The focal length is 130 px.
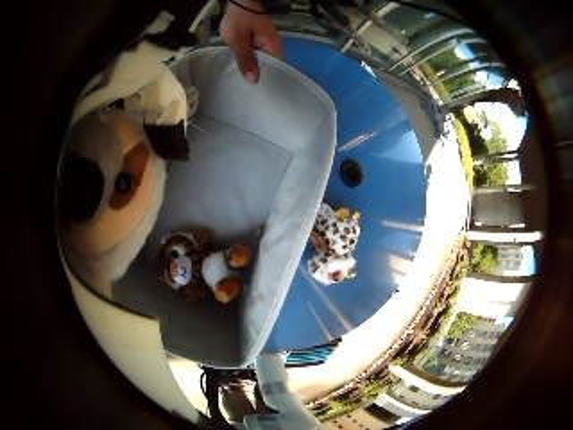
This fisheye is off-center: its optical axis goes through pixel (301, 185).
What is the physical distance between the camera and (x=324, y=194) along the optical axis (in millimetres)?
299

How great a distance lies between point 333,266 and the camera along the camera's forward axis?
0.709ft

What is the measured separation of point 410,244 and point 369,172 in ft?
1.300

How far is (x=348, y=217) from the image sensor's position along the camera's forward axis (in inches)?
9.33

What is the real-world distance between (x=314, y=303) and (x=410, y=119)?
2748 millimetres

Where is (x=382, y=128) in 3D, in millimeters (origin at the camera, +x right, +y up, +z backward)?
(287, 241, -389)

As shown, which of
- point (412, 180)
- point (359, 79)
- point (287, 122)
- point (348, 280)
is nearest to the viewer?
point (287, 122)

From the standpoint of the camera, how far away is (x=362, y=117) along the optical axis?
355 mm

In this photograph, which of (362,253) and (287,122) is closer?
(287,122)

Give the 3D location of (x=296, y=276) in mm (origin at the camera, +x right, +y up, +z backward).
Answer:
(-7, -173, -269)

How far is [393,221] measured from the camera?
0.392 m

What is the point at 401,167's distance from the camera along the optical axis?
1.387ft

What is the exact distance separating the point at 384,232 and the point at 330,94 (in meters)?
0.443

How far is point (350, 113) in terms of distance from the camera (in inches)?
13.29

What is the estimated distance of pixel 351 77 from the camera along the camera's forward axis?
358 mm

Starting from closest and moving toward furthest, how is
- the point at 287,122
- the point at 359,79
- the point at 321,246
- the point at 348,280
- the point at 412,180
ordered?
the point at 287,122 < the point at 321,246 < the point at 348,280 < the point at 359,79 < the point at 412,180

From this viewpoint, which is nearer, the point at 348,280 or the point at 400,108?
the point at 348,280

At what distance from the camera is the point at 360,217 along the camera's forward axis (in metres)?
0.336

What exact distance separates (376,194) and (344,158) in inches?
5.86

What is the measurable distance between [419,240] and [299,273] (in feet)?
2.019

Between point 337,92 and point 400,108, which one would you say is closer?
point 337,92

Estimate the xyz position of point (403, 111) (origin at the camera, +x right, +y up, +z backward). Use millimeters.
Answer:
(502, 412, -471)

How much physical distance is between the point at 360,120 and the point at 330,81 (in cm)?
15.4
